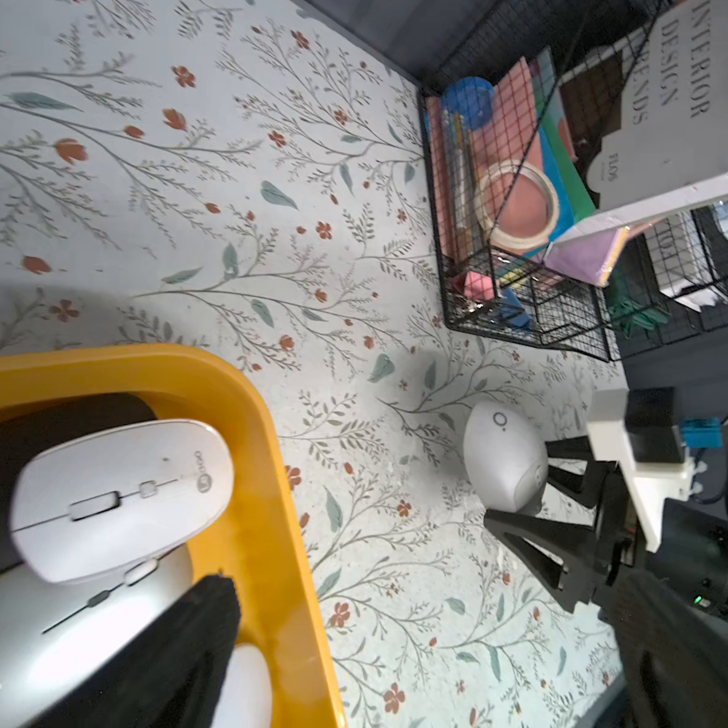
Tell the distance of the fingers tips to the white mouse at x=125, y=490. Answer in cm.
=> 15.3
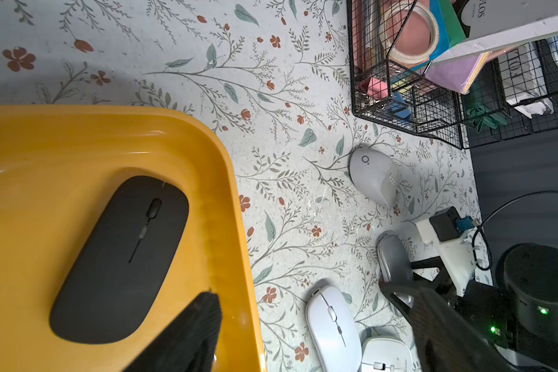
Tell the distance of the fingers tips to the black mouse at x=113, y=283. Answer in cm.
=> 15.9
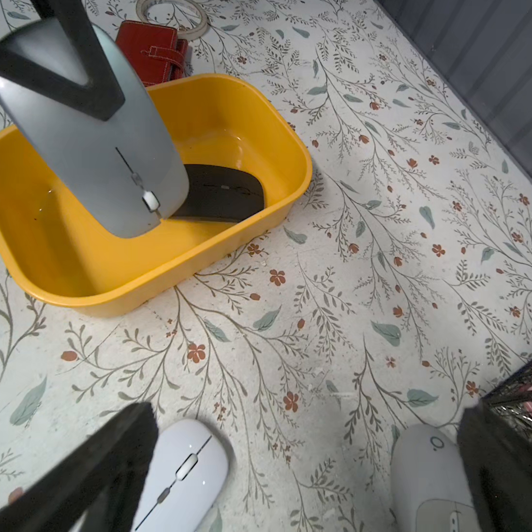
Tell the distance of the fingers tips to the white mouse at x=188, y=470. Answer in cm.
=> 17.5
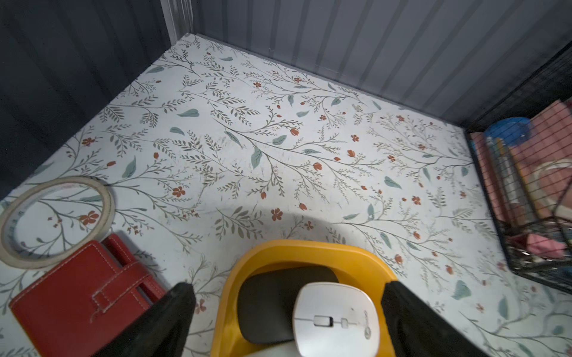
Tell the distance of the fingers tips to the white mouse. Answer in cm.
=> 10.5
